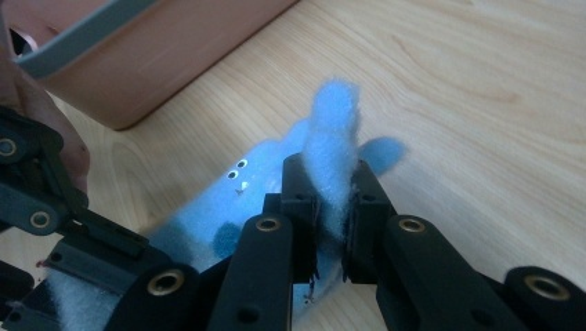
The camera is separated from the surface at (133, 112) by 25.5 centimeters.
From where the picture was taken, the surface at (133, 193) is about 22.9 centimeters away.
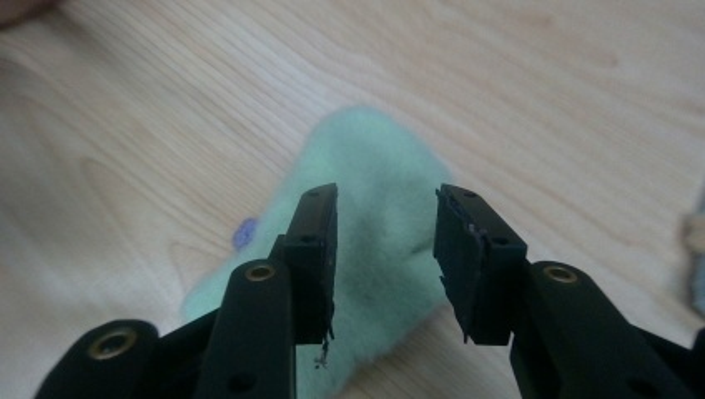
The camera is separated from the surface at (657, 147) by 17.8 centimeters.
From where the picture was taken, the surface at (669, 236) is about 16.0 centimeters away.
